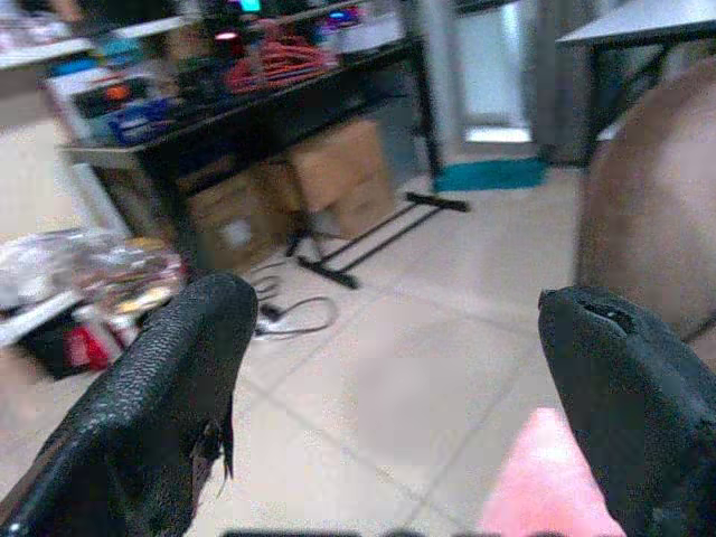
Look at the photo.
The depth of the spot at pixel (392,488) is 967 mm.
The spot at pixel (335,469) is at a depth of 1030 mm.
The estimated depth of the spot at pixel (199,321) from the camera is 74 mm.
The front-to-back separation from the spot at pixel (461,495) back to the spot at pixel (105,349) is 592 mm.
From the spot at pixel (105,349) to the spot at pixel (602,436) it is 1719 mm.
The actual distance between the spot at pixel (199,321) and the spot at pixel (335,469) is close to 1055 mm.
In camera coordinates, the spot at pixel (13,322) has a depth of 1430 mm.
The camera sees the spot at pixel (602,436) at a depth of 76 mm.
